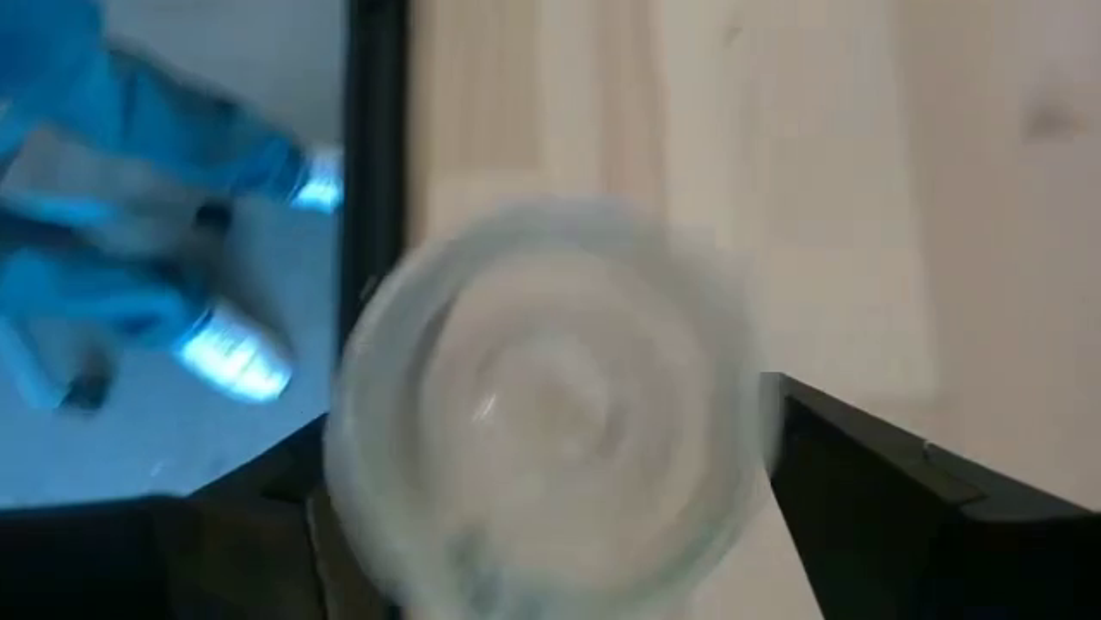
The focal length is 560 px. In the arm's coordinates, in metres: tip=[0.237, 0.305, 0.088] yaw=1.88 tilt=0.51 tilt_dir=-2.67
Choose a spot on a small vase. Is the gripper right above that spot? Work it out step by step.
Small vase: pixel (542, 414)
Going straight down, the gripper lands at: (601, 397)
Offset right in the image ≈ -0.021 m
Offset up in the image ≈ -0.006 m
Image right, in the arm's axes = (cos(yaw), sin(yaw)) = (cos(1.88), sin(1.88)) = (-0.304, 0.953)
Image up, in the arm's axes = (-sin(yaw), cos(yaw)) = (-0.953, -0.304)
Move = offset right × image right + offset up × image up = -0.021 × (-0.304, 0.953) + (-0.006) × (-0.953, -0.304) = (0.012, -0.018) m
Goal = tip + move = (0.237, 0.305) + (0.012, -0.018) = (0.249, 0.287) m
Length of the move = √(0.012² + (-0.018)²) = 0.022 m
Lined up (within 0.02 m)? 0.022 ≥ 0.02, so no
